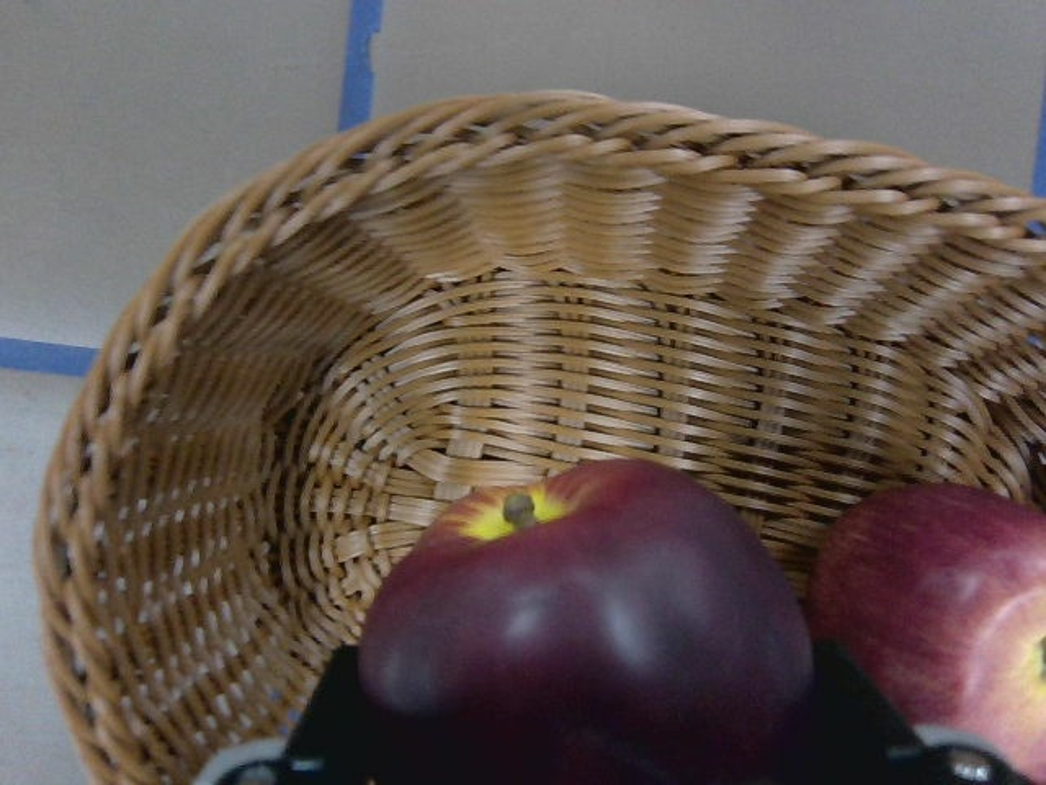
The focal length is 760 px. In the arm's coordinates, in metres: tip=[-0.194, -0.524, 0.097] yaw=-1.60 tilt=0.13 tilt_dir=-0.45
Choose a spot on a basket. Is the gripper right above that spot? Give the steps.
Basket: at (484, 290)
Going straight down, the gripper lands at: (582, 666)
Error right in the image ≈ -0.020 m
Error up in the image ≈ 0.089 m
Image right, in the arm's axes = (cos(yaw), sin(yaw)) = (cos(-1.60), sin(-1.60)) = (-0.029, -1.000)
Image up, in the arm's axes = (-sin(yaw), cos(yaw)) = (1.000, -0.029)
Move = error right × image right + error up × image up = -0.020 × (-0.029, -1.000) + 0.089 × (1.000, -0.029) = (0.090, 0.017) m
Target = tip + move = (-0.194, -0.524) + (0.090, 0.017) = (-0.104, -0.507) m
Distance to move = √(0.090² + 0.017²) = 0.092 m
Lined up (within 0.02 m)? 0.092 ≥ 0.02, so no
